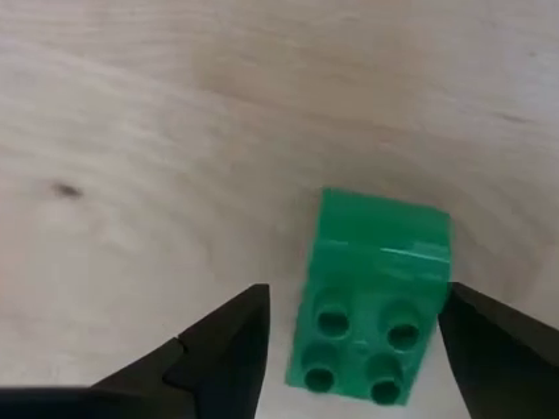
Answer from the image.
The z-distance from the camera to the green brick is 0.093 metres.
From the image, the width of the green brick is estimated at 0.030 metres.
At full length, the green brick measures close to 0.049 metres.
